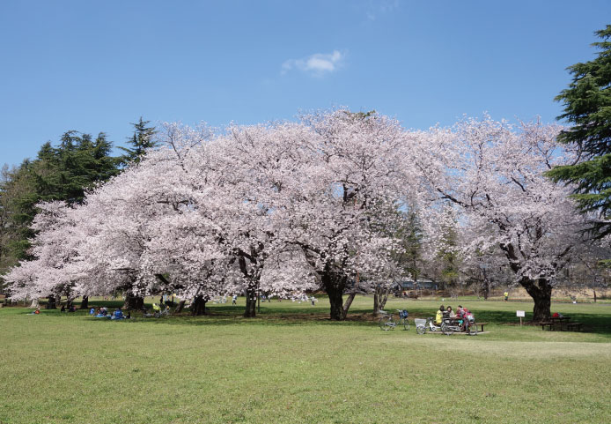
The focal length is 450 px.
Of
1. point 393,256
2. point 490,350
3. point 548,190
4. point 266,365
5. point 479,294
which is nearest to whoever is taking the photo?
point 266,365

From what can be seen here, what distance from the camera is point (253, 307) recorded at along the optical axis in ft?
116

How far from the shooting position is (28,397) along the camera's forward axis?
33.8 ft

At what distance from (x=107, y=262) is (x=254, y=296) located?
37.2 ft

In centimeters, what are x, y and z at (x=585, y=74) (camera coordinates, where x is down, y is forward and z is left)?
(-774, 2561, -1579)

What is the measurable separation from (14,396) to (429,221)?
27683mm

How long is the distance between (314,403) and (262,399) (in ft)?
3.80

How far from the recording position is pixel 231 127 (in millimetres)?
36219

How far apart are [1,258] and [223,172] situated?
125ft

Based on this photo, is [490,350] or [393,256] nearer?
[490,350]

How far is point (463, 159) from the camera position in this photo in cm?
3316

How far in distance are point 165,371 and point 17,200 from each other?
52.7 metres

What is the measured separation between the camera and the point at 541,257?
1150 inches

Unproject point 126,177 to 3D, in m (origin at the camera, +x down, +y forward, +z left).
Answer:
(-3.14, 41.62, 16.40)

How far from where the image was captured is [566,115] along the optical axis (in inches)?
1025

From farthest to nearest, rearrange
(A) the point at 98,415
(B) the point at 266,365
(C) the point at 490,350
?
(C) the point at 490,350 > (B) the point at 266,365 > (A) the point at 98,415

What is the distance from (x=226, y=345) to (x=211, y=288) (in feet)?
49.1

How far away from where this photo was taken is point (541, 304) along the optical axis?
31.1 metres

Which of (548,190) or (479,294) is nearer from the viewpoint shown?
(548,190)

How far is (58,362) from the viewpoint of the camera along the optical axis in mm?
14523

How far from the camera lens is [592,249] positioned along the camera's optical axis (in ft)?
94.9

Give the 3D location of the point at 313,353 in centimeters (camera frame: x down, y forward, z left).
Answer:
(504, 1628, -30)

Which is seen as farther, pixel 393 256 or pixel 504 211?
pixel 393 256
